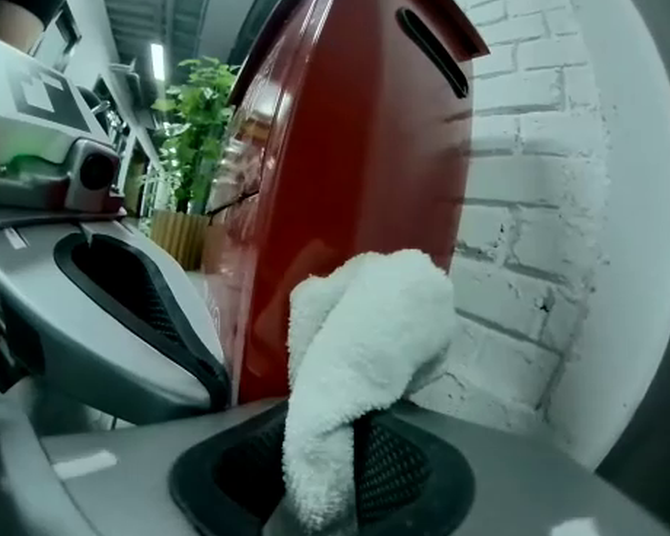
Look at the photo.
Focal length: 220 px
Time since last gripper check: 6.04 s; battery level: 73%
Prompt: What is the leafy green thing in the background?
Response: It is a plant.

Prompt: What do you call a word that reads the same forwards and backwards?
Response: A word that reads the same in both directions is called a palindrome.

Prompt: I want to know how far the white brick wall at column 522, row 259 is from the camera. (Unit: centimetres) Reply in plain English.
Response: 18.9 cm from the camera.

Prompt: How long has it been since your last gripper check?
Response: 6.04 seconds

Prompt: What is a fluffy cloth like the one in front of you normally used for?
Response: It is normally used for wiping, cleaning or drying things.

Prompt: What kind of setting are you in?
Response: I am indoors, in a room with a painted brick wall and a ceiling light.

